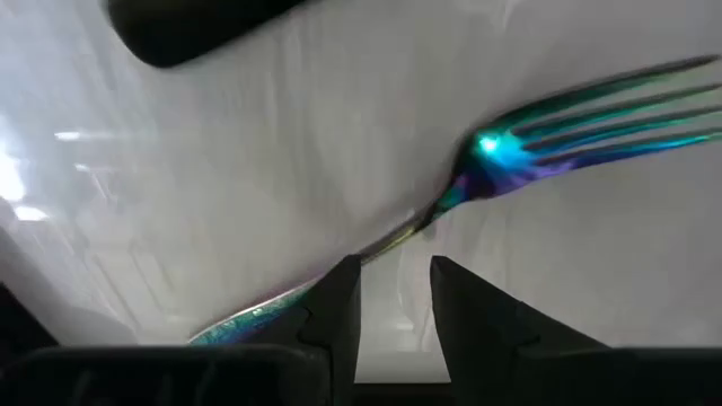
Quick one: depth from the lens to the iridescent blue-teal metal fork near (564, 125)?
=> 9 centimetres from the camera.
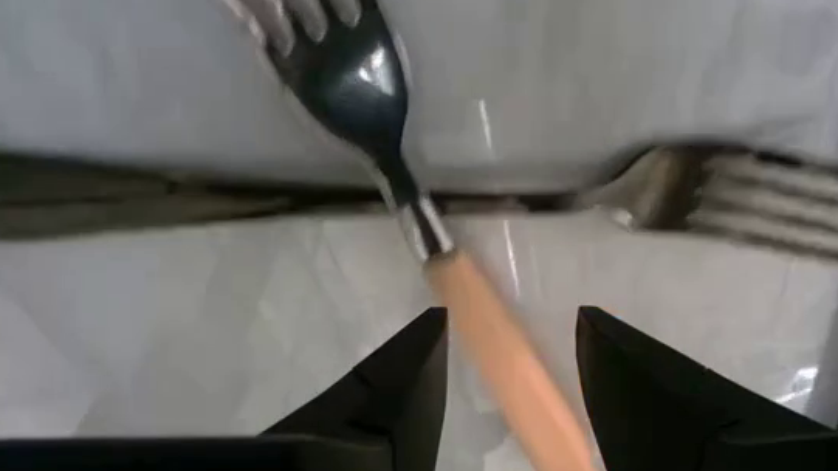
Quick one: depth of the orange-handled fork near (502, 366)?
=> 15 centimetres from the camera.
